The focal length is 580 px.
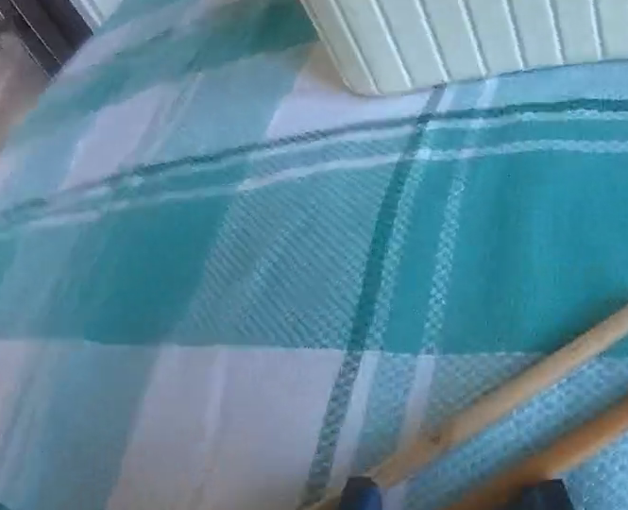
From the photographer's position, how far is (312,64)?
277 millimetres

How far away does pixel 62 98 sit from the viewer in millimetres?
473

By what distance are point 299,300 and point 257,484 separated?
58mm

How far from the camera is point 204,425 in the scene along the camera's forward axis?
0.555 ft

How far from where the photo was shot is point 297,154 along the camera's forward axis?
0.232 m

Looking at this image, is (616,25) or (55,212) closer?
(616,25)

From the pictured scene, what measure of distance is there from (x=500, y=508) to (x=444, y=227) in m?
0.086

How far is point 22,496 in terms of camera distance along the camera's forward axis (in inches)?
7.65

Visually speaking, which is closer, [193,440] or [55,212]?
[193,440]

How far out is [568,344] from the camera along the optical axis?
12.9cm

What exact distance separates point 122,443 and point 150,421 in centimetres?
1.4

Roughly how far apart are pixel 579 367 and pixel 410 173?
9.2cm

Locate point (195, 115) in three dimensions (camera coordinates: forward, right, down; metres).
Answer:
(0.301, -0.065, -0.074)

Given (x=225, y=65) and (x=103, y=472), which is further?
(x=225, y=65)

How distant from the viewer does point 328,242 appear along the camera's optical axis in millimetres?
190

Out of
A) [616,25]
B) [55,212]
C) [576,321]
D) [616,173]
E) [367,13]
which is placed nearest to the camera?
[576,321]

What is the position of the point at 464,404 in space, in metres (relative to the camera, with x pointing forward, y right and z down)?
(0.133, 0.036, 0.036)

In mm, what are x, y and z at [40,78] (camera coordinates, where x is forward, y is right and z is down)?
(925, -501, -321)

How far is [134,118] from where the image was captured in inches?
13.55

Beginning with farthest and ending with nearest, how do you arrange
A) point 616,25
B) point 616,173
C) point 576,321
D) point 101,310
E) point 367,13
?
point 101,310 > point 367,13 > point 616,25 > point 616,173 > point 576,321

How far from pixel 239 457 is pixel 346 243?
0.074m

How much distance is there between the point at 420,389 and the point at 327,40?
0.148 m

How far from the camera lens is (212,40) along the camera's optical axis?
1.205ft
